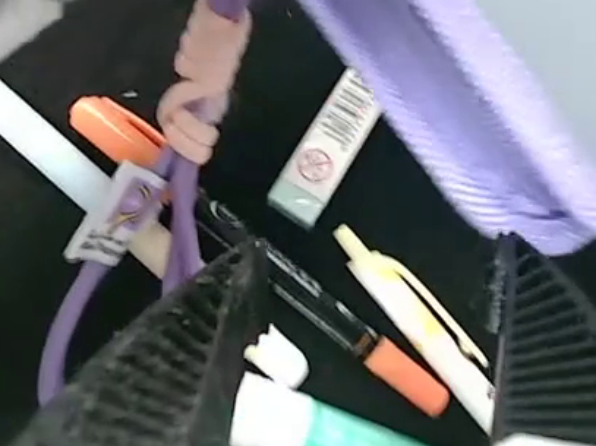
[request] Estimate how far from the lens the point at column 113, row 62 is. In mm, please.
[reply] 231 mm.
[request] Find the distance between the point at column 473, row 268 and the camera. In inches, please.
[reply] 8 in.
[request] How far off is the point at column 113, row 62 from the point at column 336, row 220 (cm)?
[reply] 9 cm.
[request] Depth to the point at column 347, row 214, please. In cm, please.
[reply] 22 cm.
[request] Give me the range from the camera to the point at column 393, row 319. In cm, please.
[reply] 21 cm.
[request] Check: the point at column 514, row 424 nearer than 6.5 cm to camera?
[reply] No.
